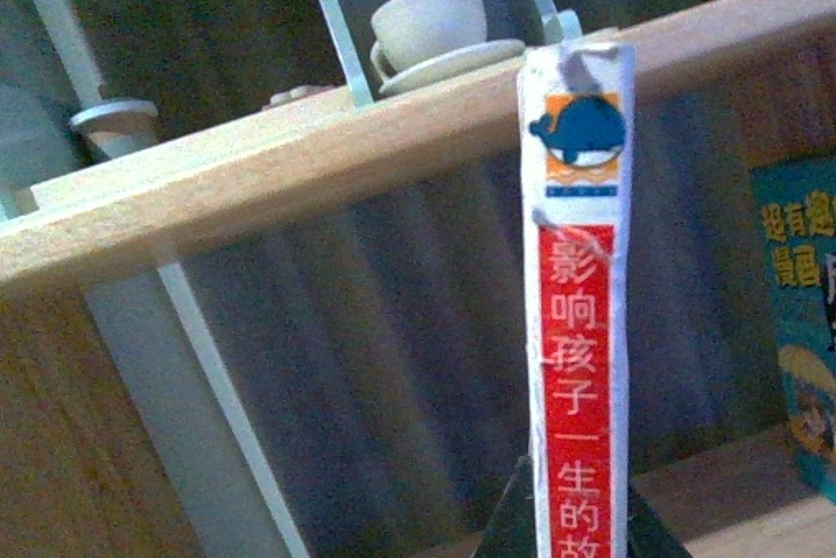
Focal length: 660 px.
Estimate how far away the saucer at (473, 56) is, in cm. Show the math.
Physical size ≈ 6.7 cm
Edge pixels: (380, 87), (522, 41)
Size in the image = √((522 - 380)² + (87 - 41)²) = 149 px
Distance from the camera = focal length × physical size / size in the image = 660 × 6.7 / 149 = 29.7 cm
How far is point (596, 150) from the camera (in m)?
0.060
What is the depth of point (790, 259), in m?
0.437
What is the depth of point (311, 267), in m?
0.611
